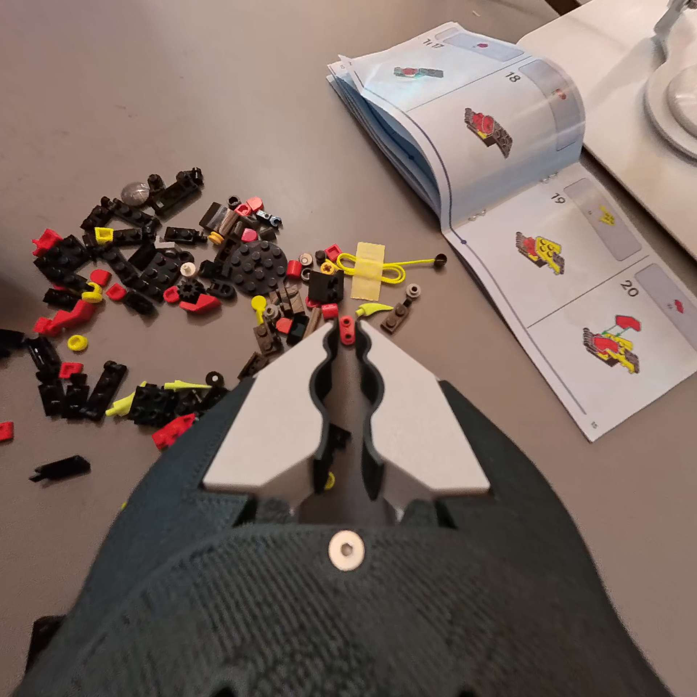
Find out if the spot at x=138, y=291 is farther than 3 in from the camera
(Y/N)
Y
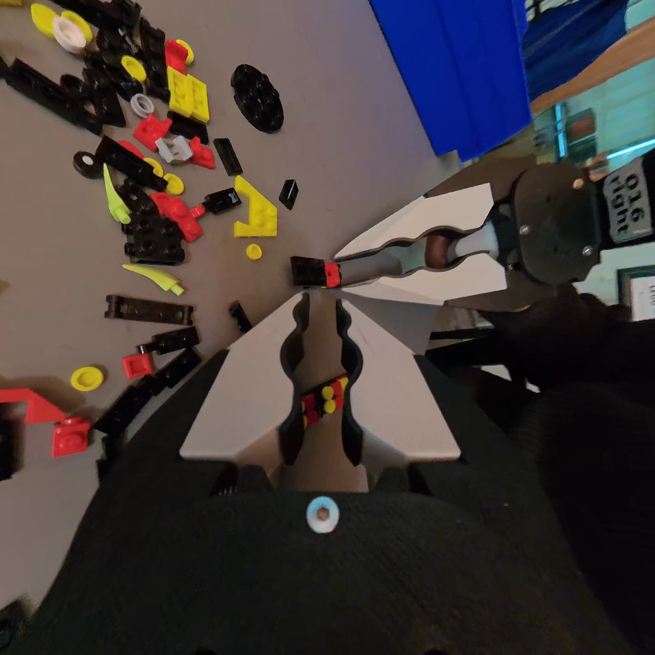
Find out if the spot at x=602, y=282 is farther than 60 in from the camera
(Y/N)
Y
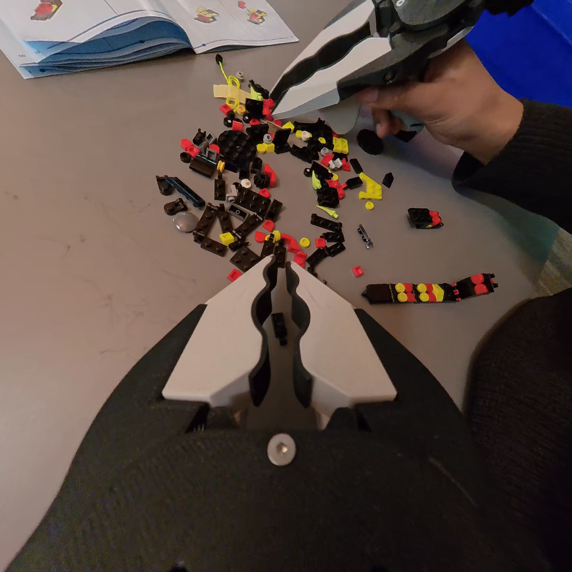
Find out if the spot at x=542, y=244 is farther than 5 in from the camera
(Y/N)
Y
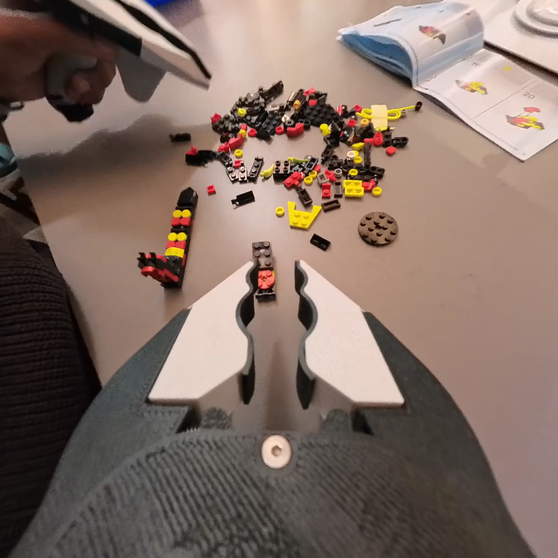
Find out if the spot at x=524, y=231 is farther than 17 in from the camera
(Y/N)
N
